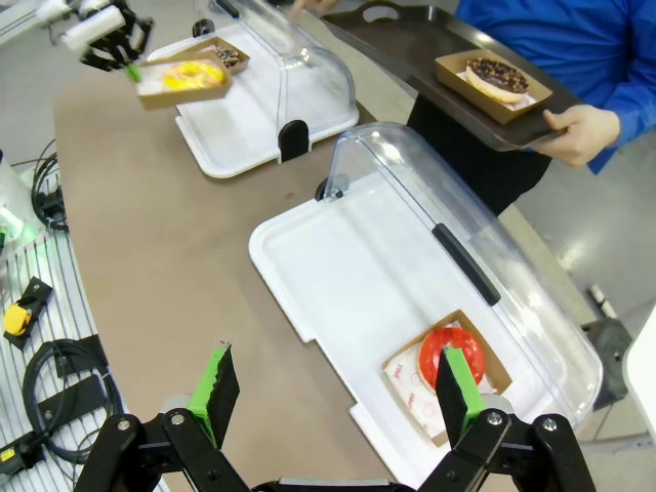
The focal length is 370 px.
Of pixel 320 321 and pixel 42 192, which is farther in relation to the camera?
pixel 42 192

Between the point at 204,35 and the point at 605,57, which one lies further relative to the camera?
the point at 204,35

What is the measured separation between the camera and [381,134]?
1.356 ft

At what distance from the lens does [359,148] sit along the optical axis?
1.357 ft

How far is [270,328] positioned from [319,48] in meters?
0.41

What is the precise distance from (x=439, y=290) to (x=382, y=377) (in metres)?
0.15

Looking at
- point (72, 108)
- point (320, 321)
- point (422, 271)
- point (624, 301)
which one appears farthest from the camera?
point (624, 301)

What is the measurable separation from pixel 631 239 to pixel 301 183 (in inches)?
92.92

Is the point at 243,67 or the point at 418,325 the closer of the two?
the point at 418,325

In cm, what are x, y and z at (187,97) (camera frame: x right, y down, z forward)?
(-20.6, -22.8, 48.4)

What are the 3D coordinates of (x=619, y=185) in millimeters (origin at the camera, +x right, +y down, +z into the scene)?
(2083, -492, 2042)

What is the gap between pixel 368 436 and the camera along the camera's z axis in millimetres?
413

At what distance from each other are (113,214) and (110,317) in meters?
0.18

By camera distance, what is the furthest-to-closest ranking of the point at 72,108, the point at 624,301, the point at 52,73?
1. the point at 52,73
2. the point at 624,301
3. the point at 72,108

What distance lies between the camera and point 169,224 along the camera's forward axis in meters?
0.54

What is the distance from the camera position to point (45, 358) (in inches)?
21.06

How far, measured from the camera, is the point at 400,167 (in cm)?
38.8

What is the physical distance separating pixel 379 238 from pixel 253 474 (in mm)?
375

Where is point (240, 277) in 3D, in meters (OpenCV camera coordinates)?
(-0.124, 0.033, 0.513)

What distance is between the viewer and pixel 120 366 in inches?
17.17

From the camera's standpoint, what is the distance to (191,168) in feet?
1.94

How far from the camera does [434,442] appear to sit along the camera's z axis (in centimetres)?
42.2

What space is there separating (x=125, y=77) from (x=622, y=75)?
1007 millimetres
